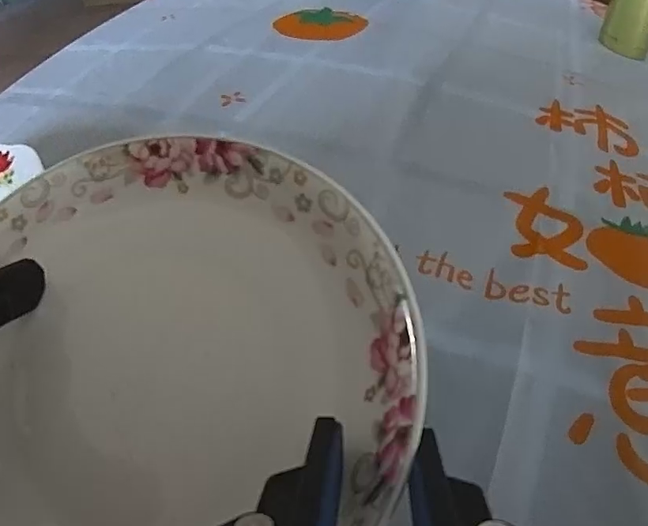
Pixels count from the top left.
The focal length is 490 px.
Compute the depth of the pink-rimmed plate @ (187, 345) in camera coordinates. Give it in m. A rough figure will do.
around 0.15 meters

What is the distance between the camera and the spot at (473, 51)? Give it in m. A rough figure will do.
around 0.38 meters

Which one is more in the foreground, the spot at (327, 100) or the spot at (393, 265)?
the spot at (393, 265)

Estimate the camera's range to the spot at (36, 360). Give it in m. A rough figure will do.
around 0.15 meters

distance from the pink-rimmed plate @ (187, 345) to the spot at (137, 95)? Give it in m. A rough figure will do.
around 0.27 meters

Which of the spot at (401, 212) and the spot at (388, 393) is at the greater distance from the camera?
the spot at (401, 212)

